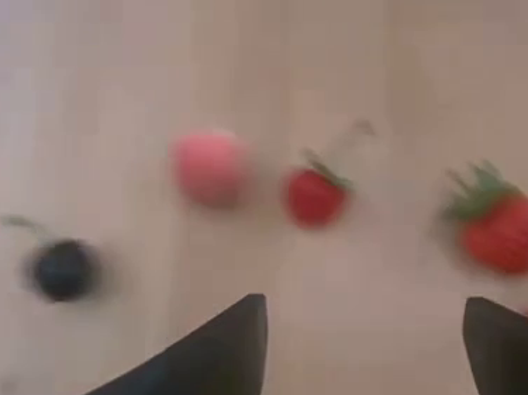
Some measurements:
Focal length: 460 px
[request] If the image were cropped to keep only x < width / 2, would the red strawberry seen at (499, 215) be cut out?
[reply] yes
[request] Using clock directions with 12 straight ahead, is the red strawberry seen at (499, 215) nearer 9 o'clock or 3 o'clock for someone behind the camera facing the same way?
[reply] 3 o'clock
